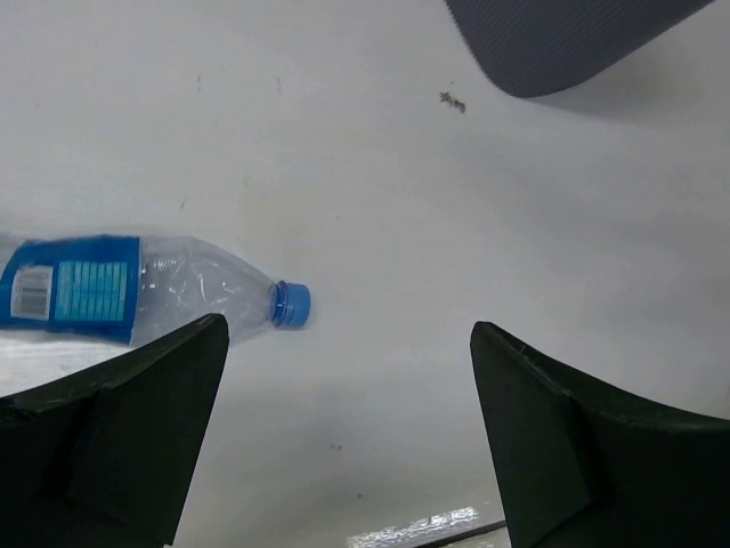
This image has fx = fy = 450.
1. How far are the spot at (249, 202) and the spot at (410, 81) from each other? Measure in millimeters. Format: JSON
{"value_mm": 203}
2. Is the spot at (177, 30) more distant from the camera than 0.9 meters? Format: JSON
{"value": false}
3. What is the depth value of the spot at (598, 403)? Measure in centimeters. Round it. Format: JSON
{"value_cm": 8}
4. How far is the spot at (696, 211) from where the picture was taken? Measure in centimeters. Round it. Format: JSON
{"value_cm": 55}
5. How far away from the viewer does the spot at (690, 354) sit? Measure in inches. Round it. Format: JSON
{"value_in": 19}
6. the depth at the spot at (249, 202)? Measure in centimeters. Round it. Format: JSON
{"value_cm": 35}
